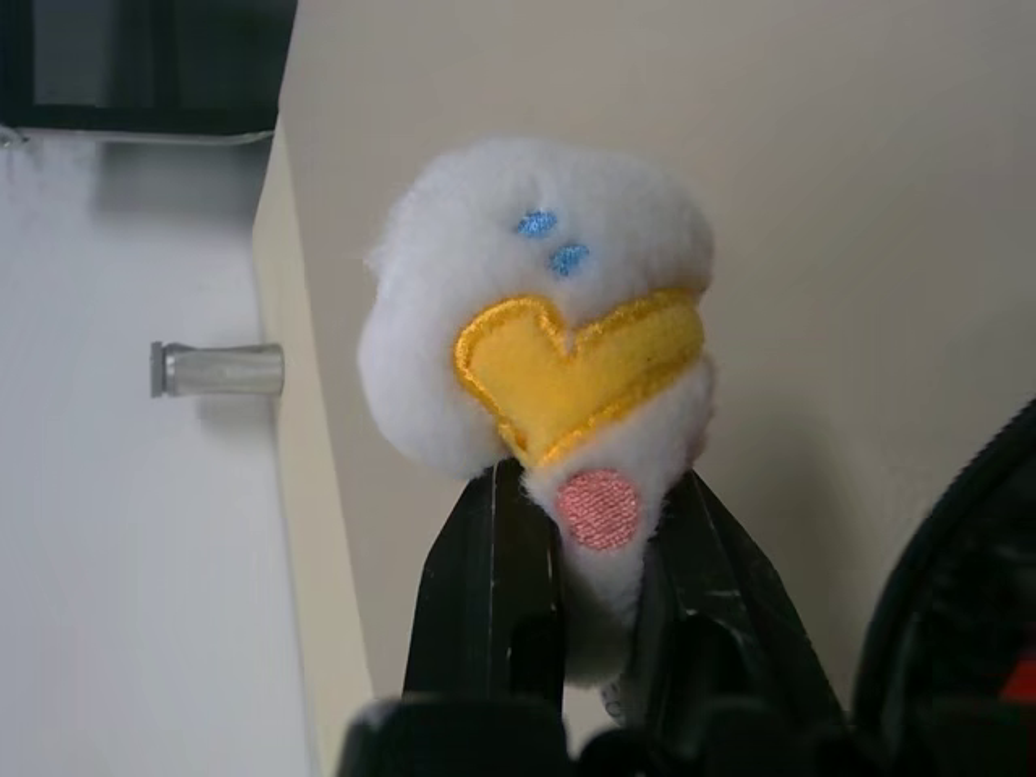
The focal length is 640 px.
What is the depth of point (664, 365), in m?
0.072
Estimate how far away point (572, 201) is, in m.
0.074
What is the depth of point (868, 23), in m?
0.117
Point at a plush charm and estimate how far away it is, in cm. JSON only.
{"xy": [534, 335], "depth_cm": 7.2}
